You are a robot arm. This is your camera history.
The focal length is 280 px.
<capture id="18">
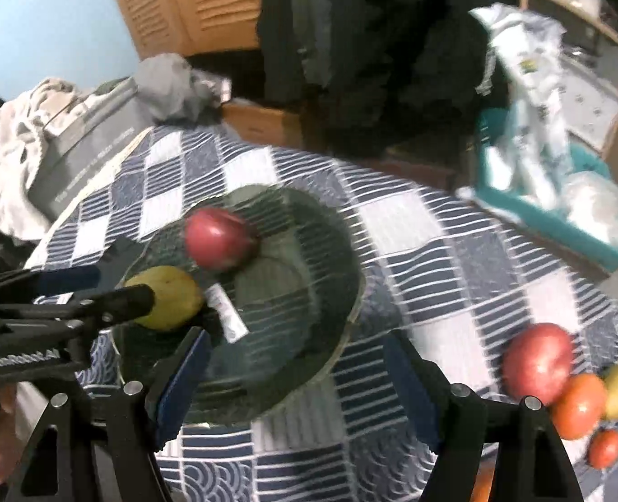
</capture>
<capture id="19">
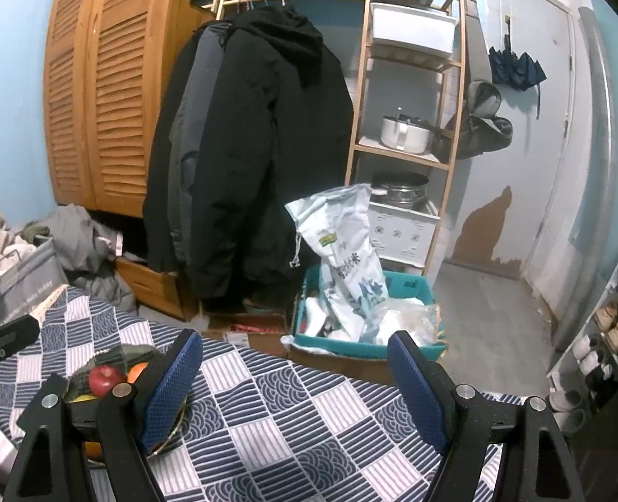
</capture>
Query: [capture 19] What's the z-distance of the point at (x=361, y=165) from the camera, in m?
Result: 0.977 metres
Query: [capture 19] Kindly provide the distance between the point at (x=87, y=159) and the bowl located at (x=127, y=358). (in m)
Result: 0.774 metres
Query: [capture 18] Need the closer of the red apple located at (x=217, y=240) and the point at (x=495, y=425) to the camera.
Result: the point at (x=495, y=425)
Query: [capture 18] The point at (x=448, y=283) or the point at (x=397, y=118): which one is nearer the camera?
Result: the point at (x=448, y=283)
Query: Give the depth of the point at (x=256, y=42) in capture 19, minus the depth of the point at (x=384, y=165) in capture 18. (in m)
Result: -0.218 metres
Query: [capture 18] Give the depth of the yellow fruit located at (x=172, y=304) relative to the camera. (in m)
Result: 0.228 metres
